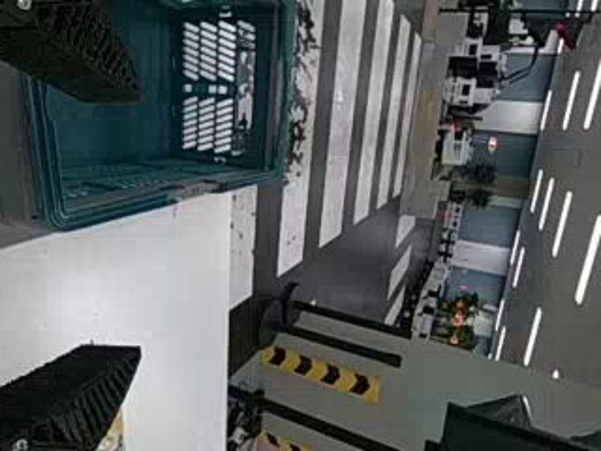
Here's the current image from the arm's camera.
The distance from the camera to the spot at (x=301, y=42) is 2.427 meters.
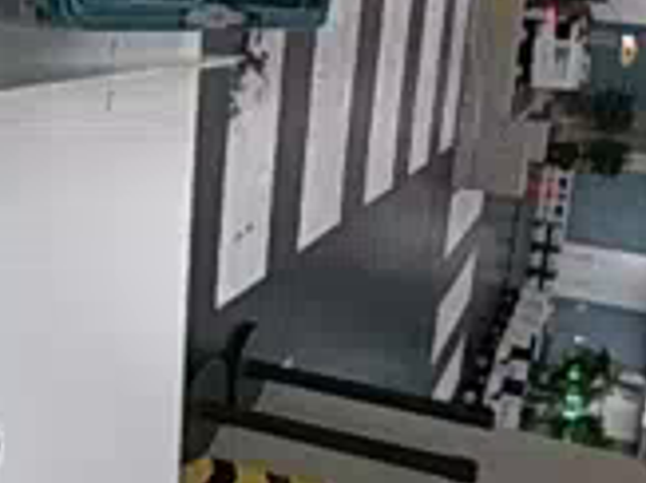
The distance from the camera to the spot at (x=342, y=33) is 3.535 meters.
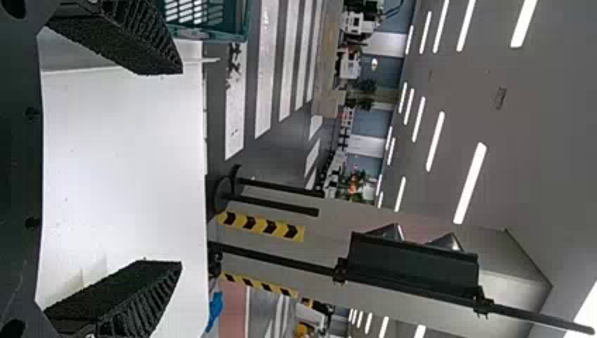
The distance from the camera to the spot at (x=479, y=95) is 4.341 meters.
